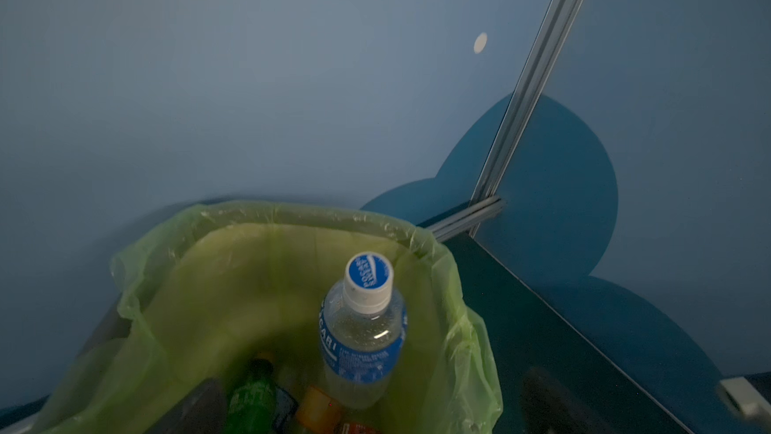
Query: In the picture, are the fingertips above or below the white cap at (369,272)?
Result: Below.
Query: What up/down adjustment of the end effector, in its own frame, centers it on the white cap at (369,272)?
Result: 3.2cm down.
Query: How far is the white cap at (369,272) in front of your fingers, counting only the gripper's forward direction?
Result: Approximately 9.5cm.
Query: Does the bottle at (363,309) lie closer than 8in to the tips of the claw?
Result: Yes.
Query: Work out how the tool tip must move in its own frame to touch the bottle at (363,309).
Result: 0.1cm left, then 5.2cm down, then 8.6cm forward.
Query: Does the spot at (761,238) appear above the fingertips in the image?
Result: Yes.
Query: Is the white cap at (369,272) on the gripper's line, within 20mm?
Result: No.
